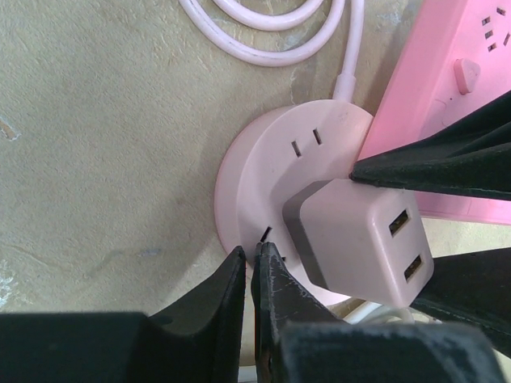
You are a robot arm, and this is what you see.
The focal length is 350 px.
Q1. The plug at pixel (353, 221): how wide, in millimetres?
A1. 55 millimetres

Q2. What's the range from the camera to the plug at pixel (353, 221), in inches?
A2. 4.4 inches

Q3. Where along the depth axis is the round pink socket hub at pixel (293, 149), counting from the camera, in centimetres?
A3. 15.4 centimetres

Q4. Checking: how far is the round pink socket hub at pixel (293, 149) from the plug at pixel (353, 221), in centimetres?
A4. 5.3 centimetres

